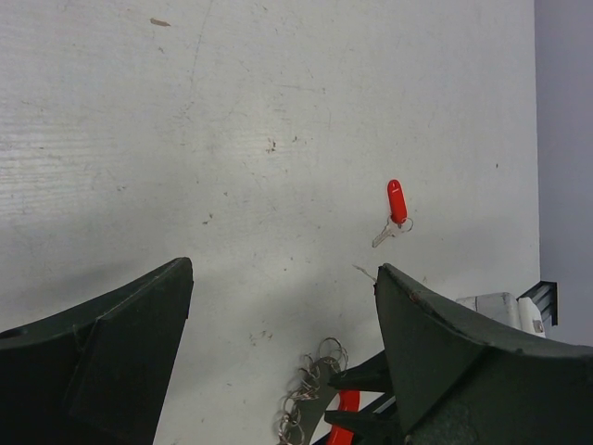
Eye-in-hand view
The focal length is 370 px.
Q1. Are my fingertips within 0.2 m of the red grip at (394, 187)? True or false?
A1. False.

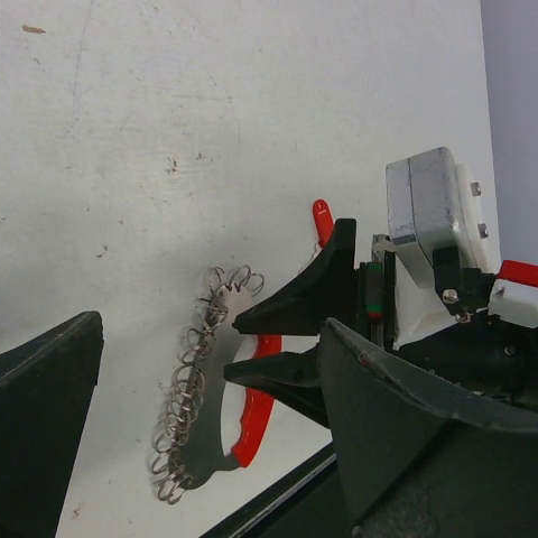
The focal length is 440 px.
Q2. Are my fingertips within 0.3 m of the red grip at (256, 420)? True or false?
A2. True.

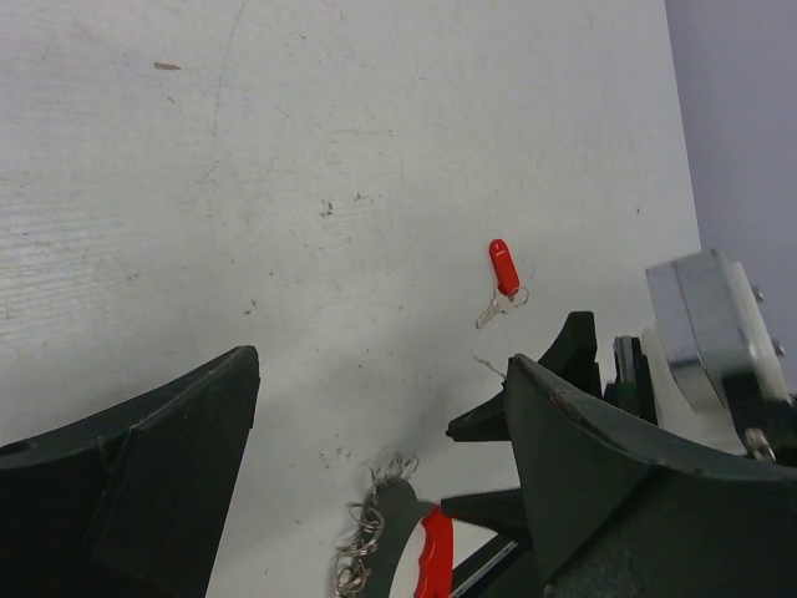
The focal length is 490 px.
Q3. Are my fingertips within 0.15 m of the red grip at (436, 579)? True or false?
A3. False.

